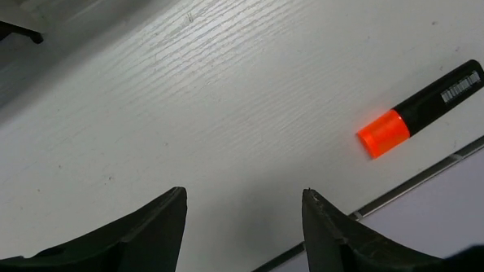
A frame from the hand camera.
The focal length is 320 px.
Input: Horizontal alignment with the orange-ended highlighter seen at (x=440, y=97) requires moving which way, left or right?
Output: right
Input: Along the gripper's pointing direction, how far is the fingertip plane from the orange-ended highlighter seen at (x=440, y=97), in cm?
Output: 10.9 cm
